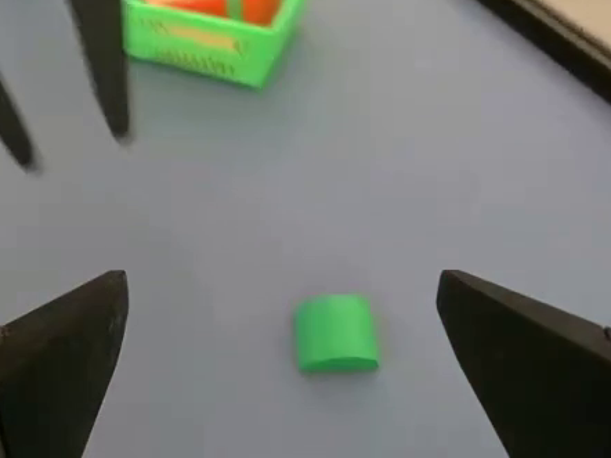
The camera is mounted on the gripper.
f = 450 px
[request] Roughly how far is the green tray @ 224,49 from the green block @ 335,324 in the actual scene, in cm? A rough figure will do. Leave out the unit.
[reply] 19
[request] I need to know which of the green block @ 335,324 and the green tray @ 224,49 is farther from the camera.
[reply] green tray
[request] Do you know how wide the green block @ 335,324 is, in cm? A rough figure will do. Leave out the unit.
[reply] 4
